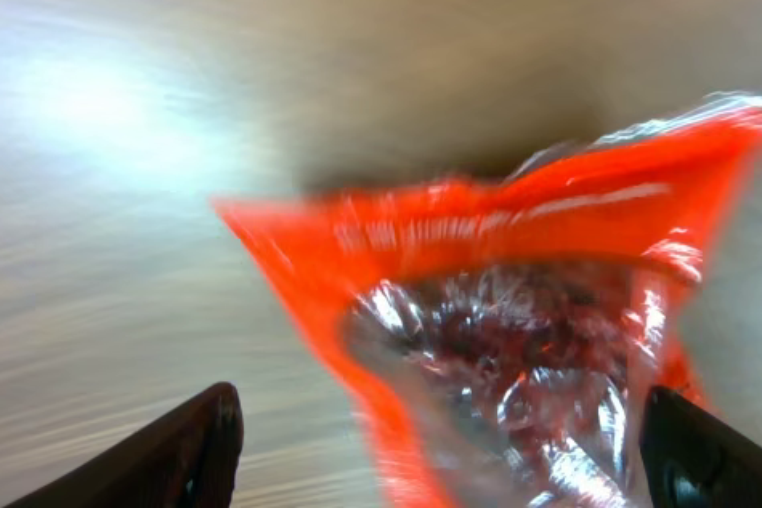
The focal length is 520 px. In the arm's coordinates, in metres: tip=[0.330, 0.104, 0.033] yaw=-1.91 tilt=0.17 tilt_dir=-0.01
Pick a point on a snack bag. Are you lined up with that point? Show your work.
Snack bag: at (483, 297)
Spot straight below the gripper: (449, 319)
Gap right in the picture ≈ 0.008 m
Gap up in the picture ≈ 0.007 m
Picture right, in the arm's axes = (cos(yaw), sin(yaw)) = (cos(-1.91), sin(-1.91)) = (-0.333, -0.943)
Picture up, in the arm's axes = (-sin(yaw), cos(yaw)) = (0.943, -0.333)
Move = gap right * picture right + gap up * picture up = 0.008 * (-0.333, -0.943) + 0.007 * (0.943, -0.333) = (0.004, -0.010) m
Target = tip + move = (0.330, 0.104) + (0.004, -0.010) = (0.334, 0.094) m
Length of the move = sqrt(0.004^2 + (-0.010)^2) = 0.011 m
Lined up (within 0.02 m)? 0.011 < 0.02, so yes
